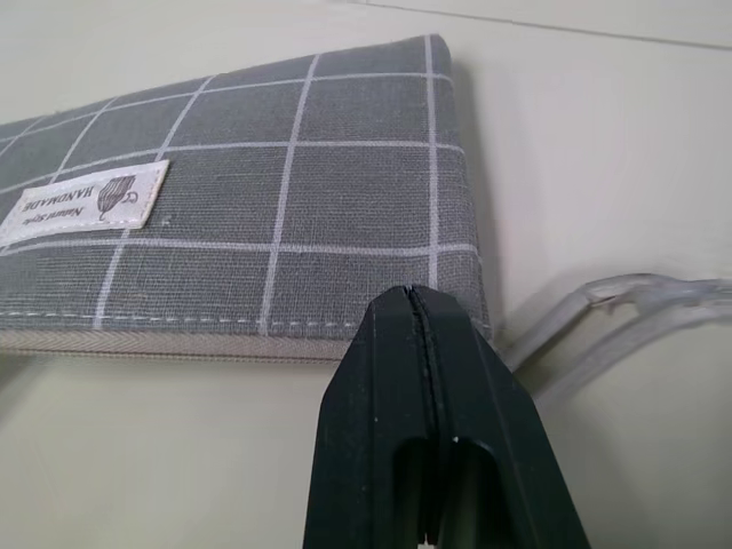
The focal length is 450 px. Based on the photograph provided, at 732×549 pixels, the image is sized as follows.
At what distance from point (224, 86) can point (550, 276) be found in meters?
0.124

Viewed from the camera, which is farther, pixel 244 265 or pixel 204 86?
pixel 204 86

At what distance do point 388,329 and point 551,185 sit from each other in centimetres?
8.2

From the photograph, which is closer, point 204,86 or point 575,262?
point 575,262

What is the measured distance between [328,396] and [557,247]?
0.080m

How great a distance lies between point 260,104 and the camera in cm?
14.3

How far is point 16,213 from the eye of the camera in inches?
5.48

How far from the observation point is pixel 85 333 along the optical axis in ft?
0.349

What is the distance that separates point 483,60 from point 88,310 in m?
0.155

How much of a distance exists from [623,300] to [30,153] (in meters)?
0.199

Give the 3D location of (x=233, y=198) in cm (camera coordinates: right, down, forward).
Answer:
(-3.3, -2.0, 11.9)

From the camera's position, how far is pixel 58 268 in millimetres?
115

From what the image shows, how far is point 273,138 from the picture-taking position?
0.429ft

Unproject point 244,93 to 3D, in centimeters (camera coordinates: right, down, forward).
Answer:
(-3.9, -6.1, 15.0)

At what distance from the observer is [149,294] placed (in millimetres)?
106

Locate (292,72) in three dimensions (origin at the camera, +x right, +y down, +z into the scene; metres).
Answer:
(-0.023, -0.068, 0.152)

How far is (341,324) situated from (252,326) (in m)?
0.020

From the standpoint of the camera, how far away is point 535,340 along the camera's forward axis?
10.3 cm

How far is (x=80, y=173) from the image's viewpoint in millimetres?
143

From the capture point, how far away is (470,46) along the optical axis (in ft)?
0.574
